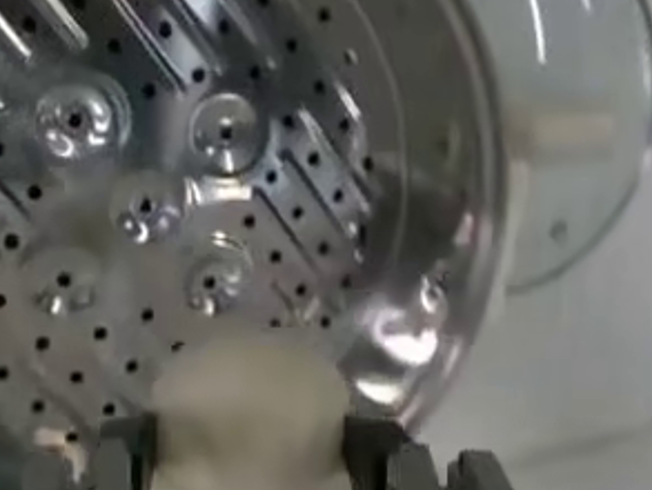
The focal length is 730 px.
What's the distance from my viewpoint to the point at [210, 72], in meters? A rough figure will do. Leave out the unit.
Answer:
0.34
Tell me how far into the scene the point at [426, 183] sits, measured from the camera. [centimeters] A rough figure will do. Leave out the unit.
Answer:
38
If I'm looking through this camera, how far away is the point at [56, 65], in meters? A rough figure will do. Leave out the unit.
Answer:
0.30
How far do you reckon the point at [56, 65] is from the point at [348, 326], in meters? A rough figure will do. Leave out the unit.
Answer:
0.20
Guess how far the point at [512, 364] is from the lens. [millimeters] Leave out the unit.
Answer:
680
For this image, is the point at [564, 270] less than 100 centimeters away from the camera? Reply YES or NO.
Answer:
YES
